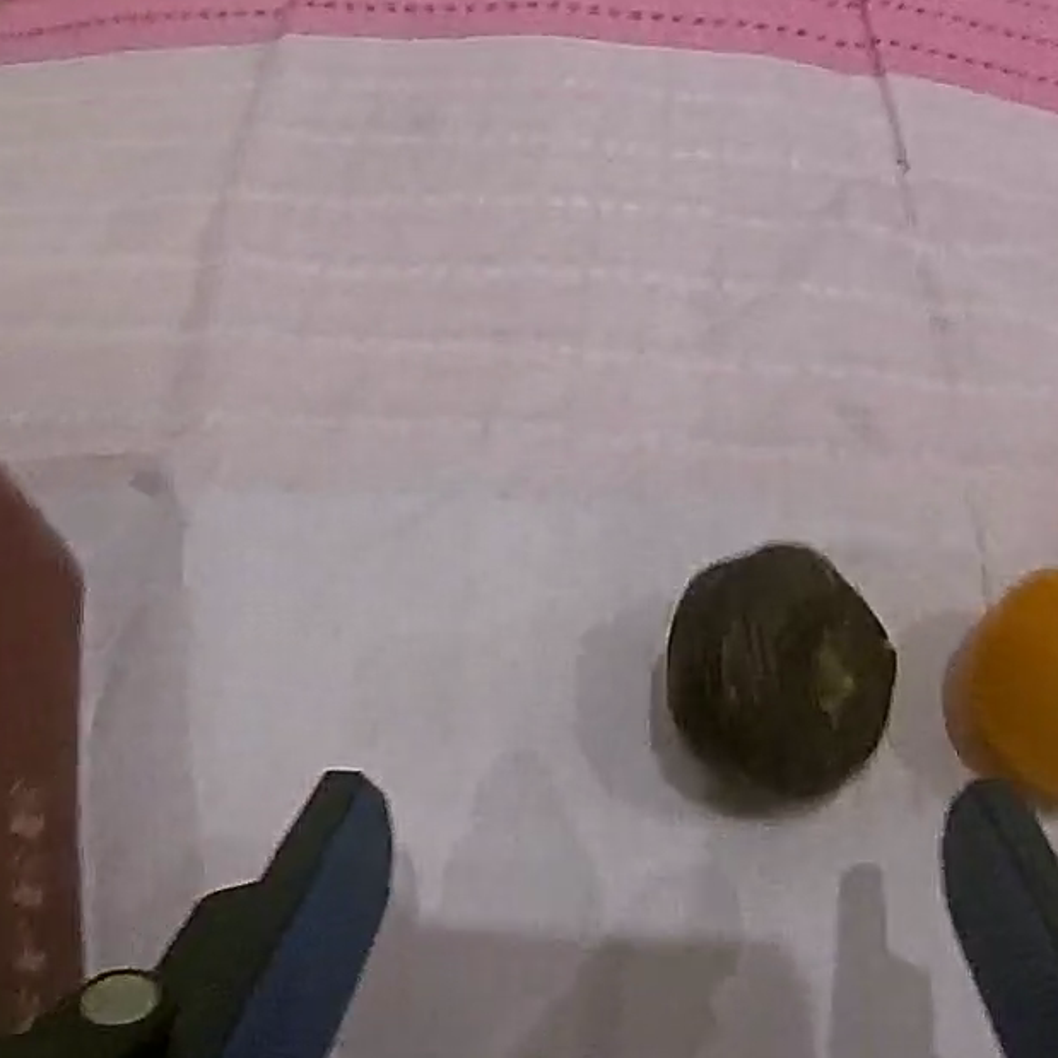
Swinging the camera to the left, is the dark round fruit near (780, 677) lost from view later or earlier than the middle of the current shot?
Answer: Earlier
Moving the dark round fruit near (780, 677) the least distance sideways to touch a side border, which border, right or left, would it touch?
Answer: Right
